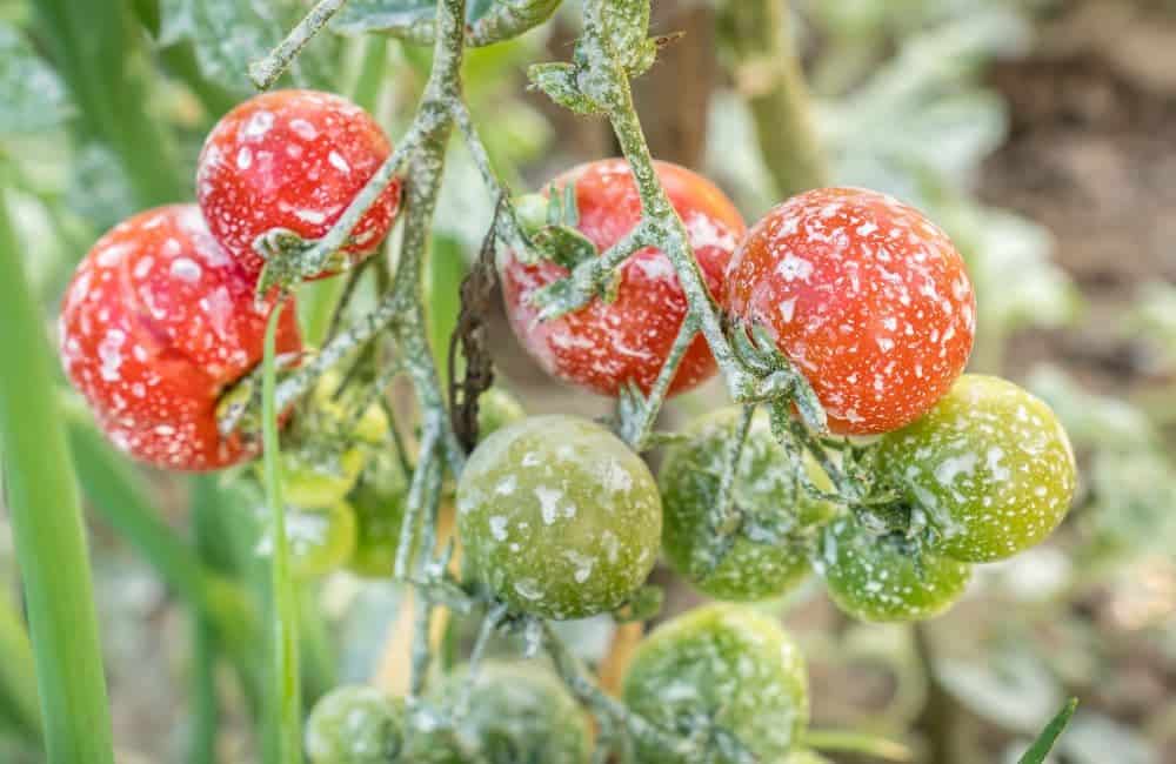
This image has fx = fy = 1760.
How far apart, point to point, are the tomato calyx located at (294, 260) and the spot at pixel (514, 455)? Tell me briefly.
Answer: About 4.1 cm, straight-line.
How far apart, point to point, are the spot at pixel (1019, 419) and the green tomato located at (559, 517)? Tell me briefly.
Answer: About 6.4 cm, straight-line.
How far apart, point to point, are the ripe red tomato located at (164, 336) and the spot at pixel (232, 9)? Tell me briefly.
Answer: About 8.0 cm, straight-line.
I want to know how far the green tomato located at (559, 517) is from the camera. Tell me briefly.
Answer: About 23.3 cm.
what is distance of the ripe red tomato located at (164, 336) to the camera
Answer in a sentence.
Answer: The camera is 25.7 cm from the ripe red tomato located at (164, 336).
